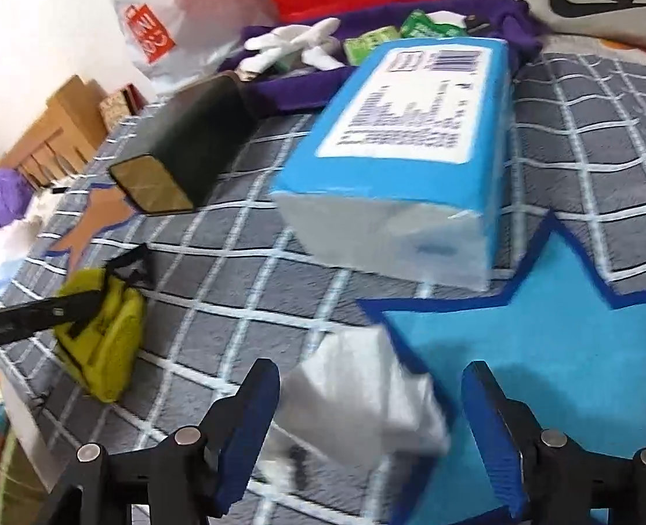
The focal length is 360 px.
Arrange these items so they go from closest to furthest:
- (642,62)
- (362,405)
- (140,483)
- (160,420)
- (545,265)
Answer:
(140,483) → (362,405) → (545,265) → (160,420) → (642,62)

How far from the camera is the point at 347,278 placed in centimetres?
17.5

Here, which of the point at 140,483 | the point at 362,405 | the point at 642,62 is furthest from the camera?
the point at 642,62

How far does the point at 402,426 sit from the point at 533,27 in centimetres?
41.1

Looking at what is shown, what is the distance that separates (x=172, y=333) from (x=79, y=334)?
0.201ft

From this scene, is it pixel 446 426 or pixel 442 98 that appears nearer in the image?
pixel 446 426

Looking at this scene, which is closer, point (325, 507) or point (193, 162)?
point (325, 507)

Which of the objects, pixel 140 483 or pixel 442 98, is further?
pixel 442 98

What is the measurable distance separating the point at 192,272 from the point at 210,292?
27 millimetres

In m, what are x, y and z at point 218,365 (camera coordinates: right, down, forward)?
(-0.054, 0.052, 0.172)

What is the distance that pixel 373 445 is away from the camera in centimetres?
11.3

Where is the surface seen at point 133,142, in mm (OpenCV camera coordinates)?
(-161, -99, 257)

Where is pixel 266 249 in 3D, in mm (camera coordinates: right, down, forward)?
(-33, -8, 208)

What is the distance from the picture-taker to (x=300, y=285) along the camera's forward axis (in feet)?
0.600

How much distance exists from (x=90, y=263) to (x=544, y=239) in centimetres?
36.0

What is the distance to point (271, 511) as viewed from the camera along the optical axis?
0.398 feet

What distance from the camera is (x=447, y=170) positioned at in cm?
11.9

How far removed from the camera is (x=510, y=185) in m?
0.173

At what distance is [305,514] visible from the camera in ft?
0.382

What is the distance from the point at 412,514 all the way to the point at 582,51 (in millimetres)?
407

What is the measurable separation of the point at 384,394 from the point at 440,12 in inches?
14.85

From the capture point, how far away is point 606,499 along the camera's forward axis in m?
0.047

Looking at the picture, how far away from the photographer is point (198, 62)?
1.491 feet
